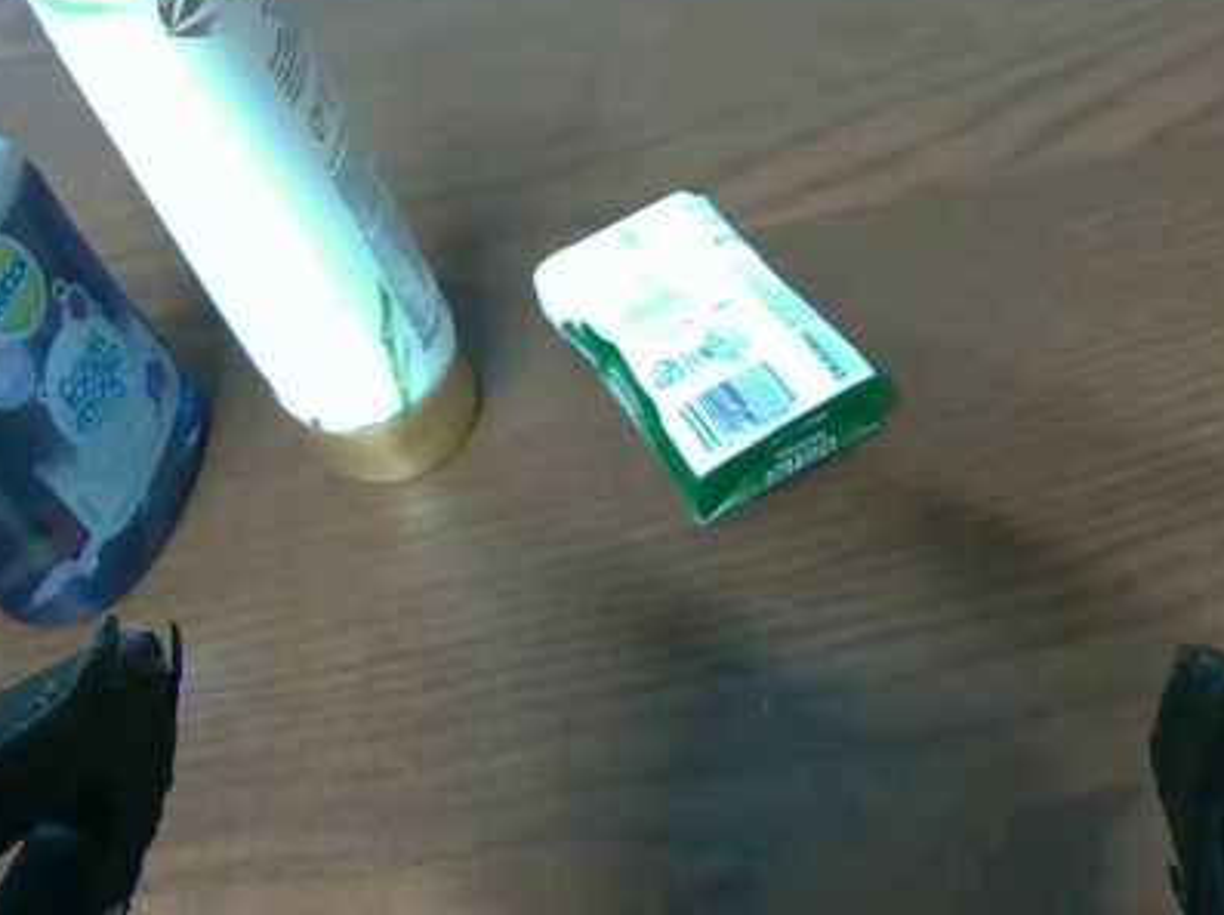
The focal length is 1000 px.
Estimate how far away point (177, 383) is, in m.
0.277
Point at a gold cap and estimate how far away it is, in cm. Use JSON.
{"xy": [393, 451], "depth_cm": 25.8}
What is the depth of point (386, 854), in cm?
20.6
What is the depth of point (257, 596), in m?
0.251
